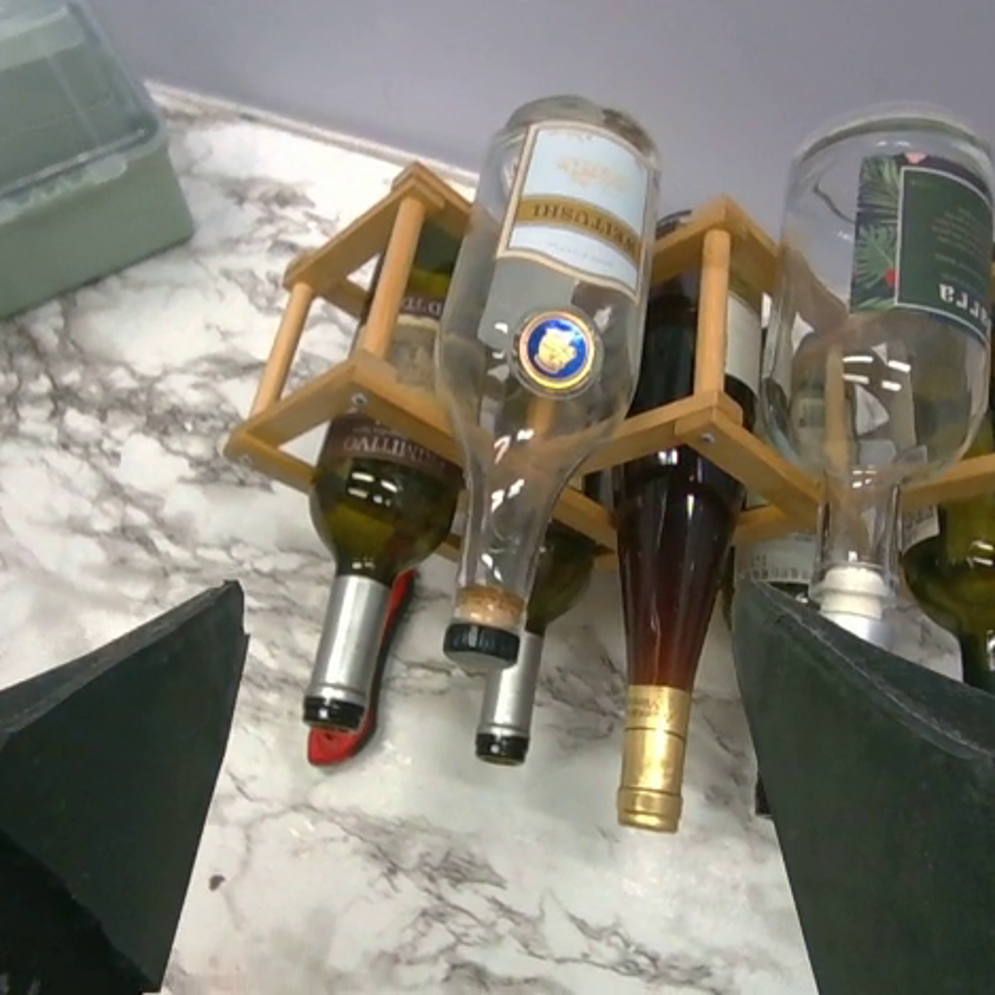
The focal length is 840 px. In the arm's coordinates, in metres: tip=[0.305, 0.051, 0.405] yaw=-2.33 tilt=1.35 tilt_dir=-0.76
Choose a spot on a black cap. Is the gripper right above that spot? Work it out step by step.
Black cap: pixel (480, 646)
Going straight down, the gripper lands at: (520, 830)
Error right in the image ≈ -0.010 m
Error up in the image ≈ 0.038 m
Image right, in the arm's axes = (cos(yaw), sin(yaw)) = (cos(-2.33), sin(-2.33)) = (-0.688, -0.725)
Image up, in the arm's axes = (-sin(yaw), cos(yaw)) = (0.725, -0.688)
Move = error right × image right + error up × image up = -0.010 × (-0.688, -0.725) + 0.038 × (0.725, -0.688) = (0.034, -0.019) m
Goal = tip + move = (0.305, 0.051) + (0.034, -0.019) = (0.339, 0.032) m
Length of the move = √(0.034² + (-0.019)²) = 0.039 m
Lined up (within 0.02 m)? 0.039 ≥ 0.02, so no
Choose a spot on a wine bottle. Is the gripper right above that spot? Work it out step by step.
Wine bottle: pixel (387, 495)
Going straight down, the gripper lands at: (520, 830)
Error right in the image ≈ -0.059 m
Error up in the image ≈ 0.132 m
Image right, in the arm's axes = (cos(yaw), sin(yaw)) = (cos(-2.33), sin(-2.33)) = (-0.688, -0.725)
Image up, in the arm's axes = (-sin(yaw), cos(yaw)) = (0.725, -0.688)
Move = error right × image right + error up × image up = -0.059 × (-0.688, -0.725) + 0.132 × (0.725, -0.688) = (0.136, -0.048) m
Goal = tip + move = (0.305, 0.051) + (0.136, -0.048) = (0.441, 0.003) m
Length of the move = √(0.136² + (-0.048)²) = 0.144 m
Lined up (within 0.02 m)? 0.144 ≥ 0.02, so no
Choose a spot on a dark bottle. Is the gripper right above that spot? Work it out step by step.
Dark bottle: pixel (989, 561)
Going straight down, the gripper lands at: (520, 830)
Error right in the image ≈ 0.222 m
Error up in the image ≈ 0.096 m
Image right, in the arm's axes = (cos(yaw), sin(yaw)) = (cos(-2.33), sin(-2.33)) = (-0.688, -0.725)
Image up, in the arm's axes = (-sin(yaw), cos(yaw)) = (0.725, -0.688)
Move = error right × image right + error up × image up = 0.222 × (-0.688, -0.725) + 0.096 × (0.725, -0.688) = (-0.083, -0.227) m
Goal = tip + move = (0.305, 0.051) + (-0.083, -0.227) = (0.222, -0.176) m
Length of the move = √((-0.083)² + (-0.227)²) = 0.242 m
Lined up (within 0.02 m)? 0.242 ≥ 0.02, so no
